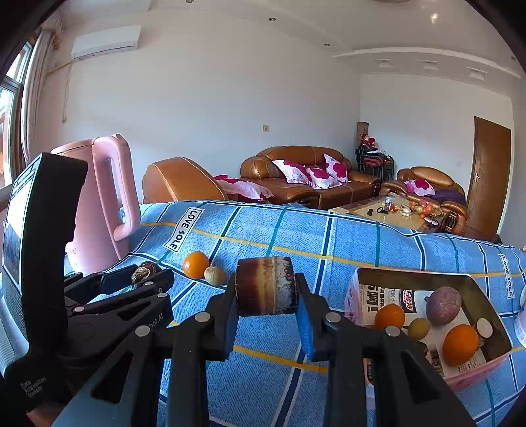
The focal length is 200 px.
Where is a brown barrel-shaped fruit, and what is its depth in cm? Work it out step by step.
Position in the image: (265, 283)
Opposite edges: (235, 288), (295, 283)
Apparent span = √((295 − 235)² + (288 − 283)²) = 60 px
Actual span ≈ 3.1 cm
Depth = focal length × actual span / apparent span = 200 × 3.1 / 60 = 10.3 cm
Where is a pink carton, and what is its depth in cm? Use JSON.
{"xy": [414, 274], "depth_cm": 20.0}
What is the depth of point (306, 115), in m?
2.88
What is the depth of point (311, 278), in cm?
26.1
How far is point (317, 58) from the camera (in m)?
2.58
